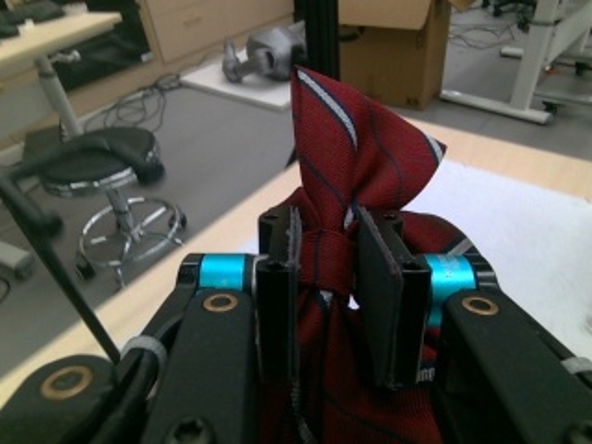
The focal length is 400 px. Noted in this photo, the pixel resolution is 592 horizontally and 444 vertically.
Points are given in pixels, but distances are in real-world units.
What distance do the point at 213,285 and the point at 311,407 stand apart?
0.123ft

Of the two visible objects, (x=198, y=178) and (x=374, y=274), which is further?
(x=198, y=178)

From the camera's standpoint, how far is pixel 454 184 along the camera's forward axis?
45.5 centimetres

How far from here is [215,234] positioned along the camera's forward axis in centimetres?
44.4

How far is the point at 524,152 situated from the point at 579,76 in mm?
2010

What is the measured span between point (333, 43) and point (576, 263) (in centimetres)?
110.1

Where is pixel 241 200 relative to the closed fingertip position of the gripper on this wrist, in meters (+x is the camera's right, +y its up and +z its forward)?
(-0.218, 0.089, 1.427)

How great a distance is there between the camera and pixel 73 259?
1368mm

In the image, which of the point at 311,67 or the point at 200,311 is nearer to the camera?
the point at 200,311

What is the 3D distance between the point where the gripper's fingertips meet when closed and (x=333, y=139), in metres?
0.031

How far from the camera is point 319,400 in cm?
9.1

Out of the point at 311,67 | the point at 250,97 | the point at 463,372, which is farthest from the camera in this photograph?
the point at 250,97

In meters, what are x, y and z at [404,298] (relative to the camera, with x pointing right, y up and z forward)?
(0.020, -0.014, 0.074)

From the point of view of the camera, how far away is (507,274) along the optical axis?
0.348 metres

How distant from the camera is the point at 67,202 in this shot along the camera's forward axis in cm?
164.0

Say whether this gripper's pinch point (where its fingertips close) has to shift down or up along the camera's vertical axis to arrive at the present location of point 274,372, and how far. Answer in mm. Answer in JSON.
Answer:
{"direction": "down", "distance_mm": 22}

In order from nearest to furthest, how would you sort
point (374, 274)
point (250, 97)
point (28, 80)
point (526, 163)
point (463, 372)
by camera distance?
1. point (463, 372)
2. point (374, 274)
3. point (526, 163)
4. point (28, 80)
5. point (250, 97)

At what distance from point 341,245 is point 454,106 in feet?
6.838

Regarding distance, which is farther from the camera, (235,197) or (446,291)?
(235,197)

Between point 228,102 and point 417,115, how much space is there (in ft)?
3.338

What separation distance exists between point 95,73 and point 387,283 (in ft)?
8.713

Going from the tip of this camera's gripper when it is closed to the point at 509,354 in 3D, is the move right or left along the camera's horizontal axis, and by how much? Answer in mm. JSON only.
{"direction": "right", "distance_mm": 23}

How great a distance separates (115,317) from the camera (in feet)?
1.228

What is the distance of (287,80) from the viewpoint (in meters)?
2.294

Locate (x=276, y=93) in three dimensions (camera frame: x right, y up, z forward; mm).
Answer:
(-107, 703, 2192)

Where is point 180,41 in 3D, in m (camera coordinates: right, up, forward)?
(-0.754, 1.176, 2.592)

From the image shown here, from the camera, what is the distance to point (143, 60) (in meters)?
2.481
